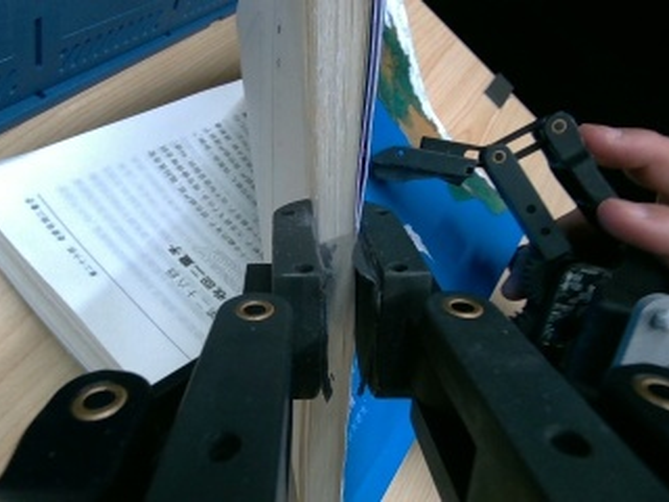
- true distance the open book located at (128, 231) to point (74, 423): 139 mm.
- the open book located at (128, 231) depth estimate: 180 mm.
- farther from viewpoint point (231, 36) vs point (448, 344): Point (231, 36).
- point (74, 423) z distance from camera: 54 mm.
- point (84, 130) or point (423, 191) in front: Point (84, 130).
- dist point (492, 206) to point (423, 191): 51 mm.
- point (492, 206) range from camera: 284 mm.
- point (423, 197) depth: 260 mm.
